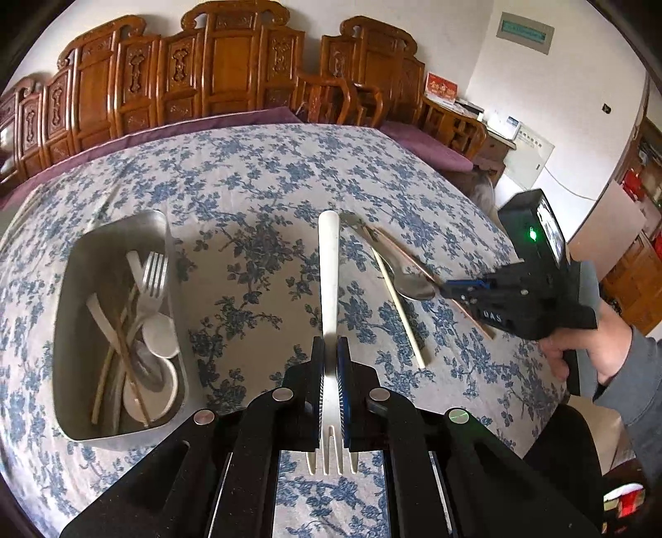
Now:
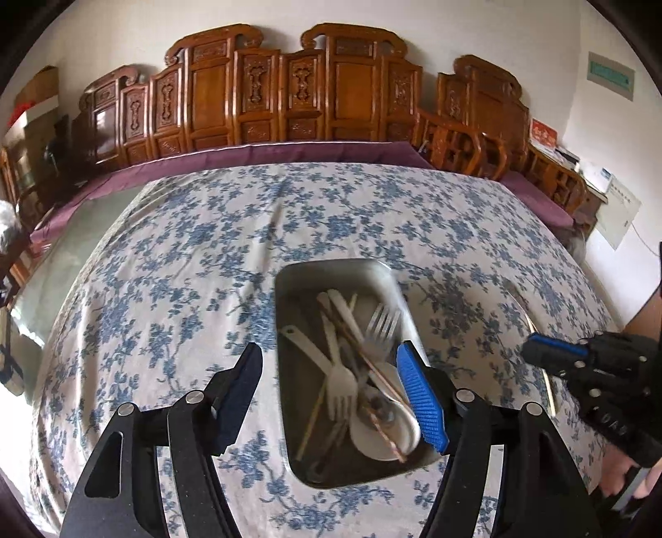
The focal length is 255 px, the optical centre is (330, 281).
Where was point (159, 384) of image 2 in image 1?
[19, 369]
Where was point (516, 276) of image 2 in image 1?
[364, 208]
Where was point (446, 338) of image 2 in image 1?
[244, 282]
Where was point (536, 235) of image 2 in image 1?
[407, 170]
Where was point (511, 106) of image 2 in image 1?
[404, 62]
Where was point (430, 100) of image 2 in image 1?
[313, 64]
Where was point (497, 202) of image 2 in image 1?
[362, 143]
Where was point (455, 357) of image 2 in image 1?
[253, 302]
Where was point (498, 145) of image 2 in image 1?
[374, 93]
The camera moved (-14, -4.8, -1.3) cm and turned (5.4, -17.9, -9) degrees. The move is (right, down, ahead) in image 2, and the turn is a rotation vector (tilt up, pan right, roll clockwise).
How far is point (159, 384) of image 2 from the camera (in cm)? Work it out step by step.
In image 1: (19, 369)
Lens distortion: too large to triangulate
Depth ≈ 20.4 cm
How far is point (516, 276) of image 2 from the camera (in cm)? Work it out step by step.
In image 1: (364, 208)
Lens distortion: too large to triangulate
Depth ≈ 34.5 cm
